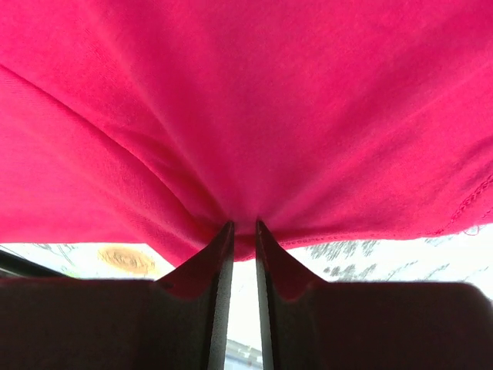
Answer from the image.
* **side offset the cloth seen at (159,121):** Left 33 mm
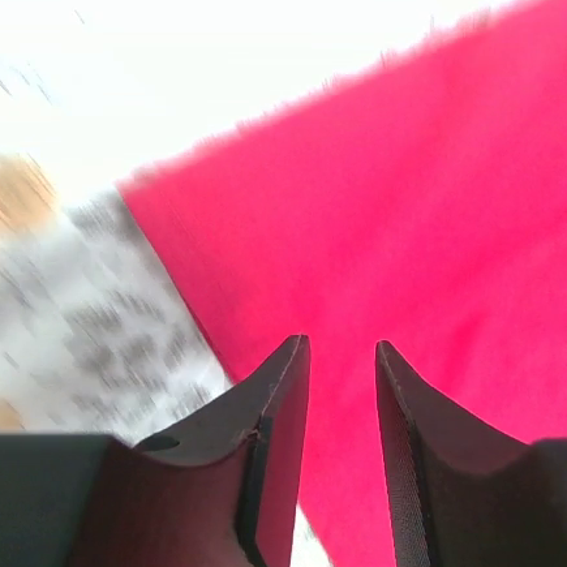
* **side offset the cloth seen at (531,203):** Right 87 mm
